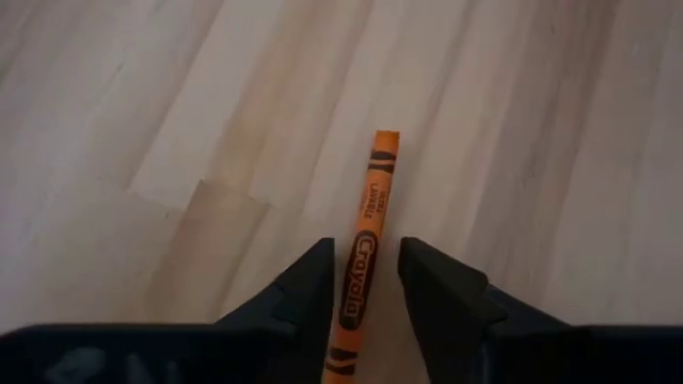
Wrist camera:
how far left or right do the fingers have to go to be in line with the orange crayon at (363, 255)
Answer in centimetres. Answer in a sentence.
In the left-right direction, the orange crayon at (363, 255) is displaced from the claw by 0.5 cm left.
